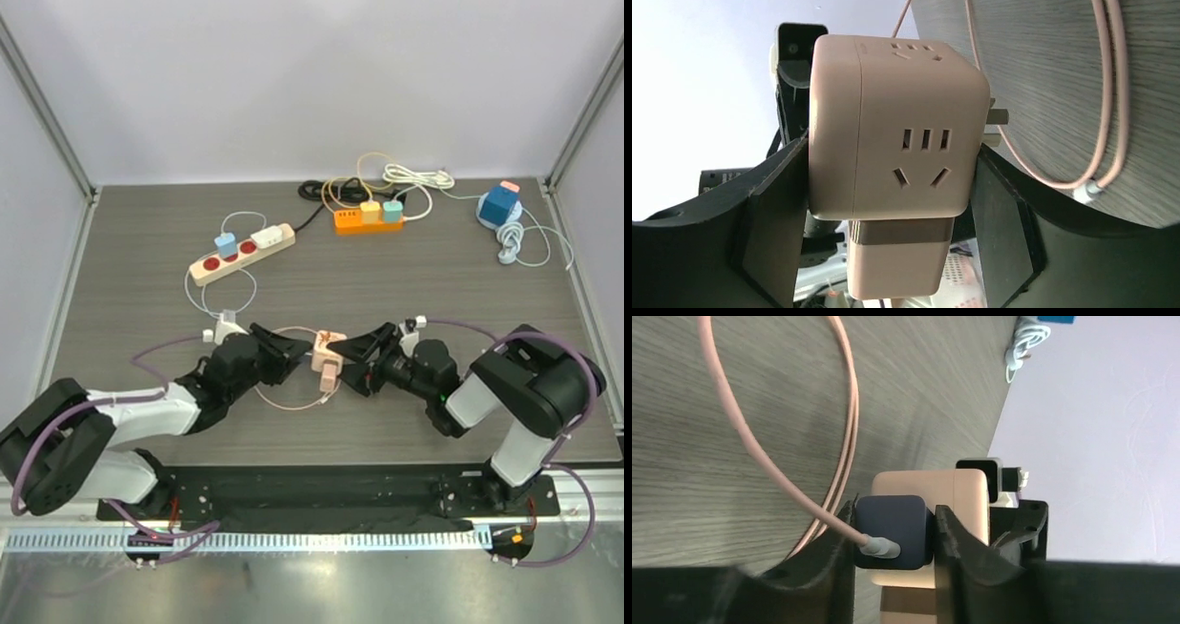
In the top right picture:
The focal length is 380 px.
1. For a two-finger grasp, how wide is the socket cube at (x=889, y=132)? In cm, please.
Approximately 5.6 cm.
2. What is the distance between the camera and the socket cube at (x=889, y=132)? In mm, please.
It's roughly 118 mm from the lens.
